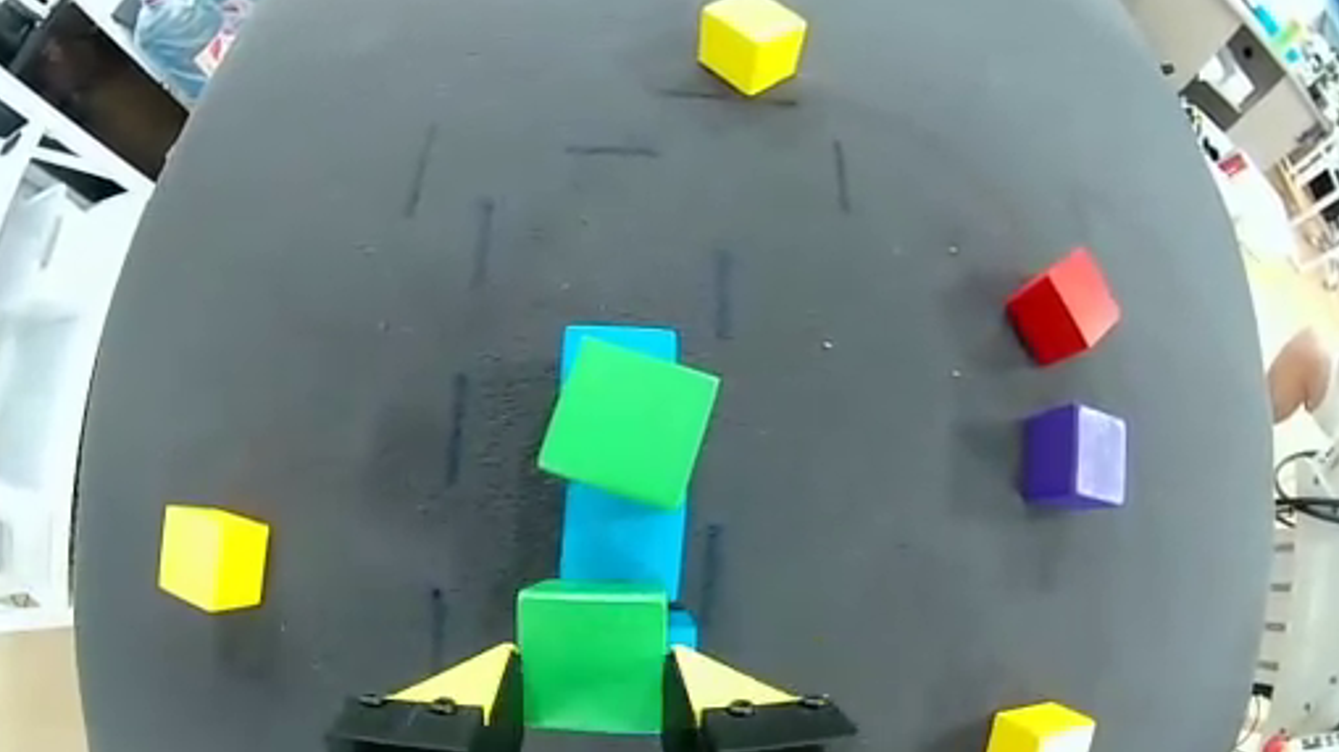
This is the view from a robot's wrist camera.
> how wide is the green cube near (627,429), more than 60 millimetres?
No.
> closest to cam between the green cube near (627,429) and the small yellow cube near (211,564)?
The green cube.
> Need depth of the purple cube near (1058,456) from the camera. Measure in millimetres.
135 millimetres.
